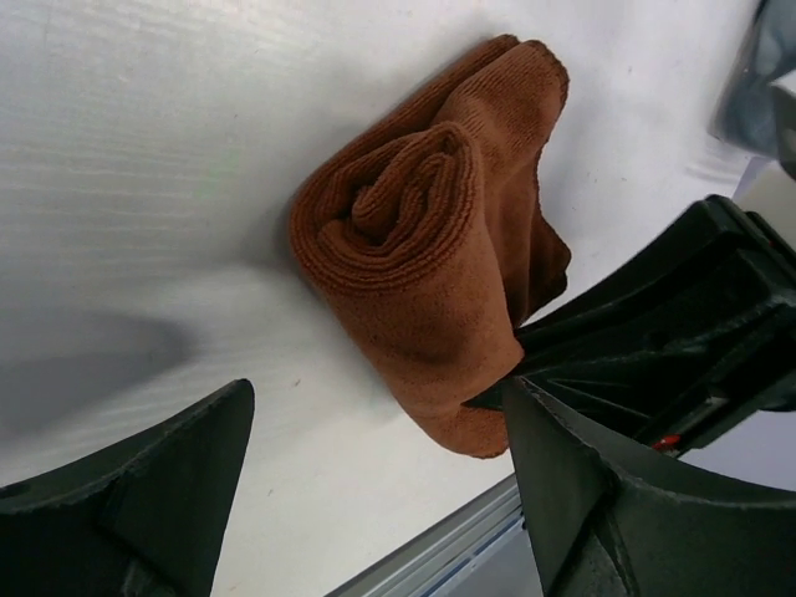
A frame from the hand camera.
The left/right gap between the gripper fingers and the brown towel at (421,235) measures 13 mm to the right.
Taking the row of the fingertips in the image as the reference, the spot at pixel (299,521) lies below it.
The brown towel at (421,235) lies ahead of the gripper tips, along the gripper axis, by 29 mm.
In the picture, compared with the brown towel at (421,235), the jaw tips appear lower.
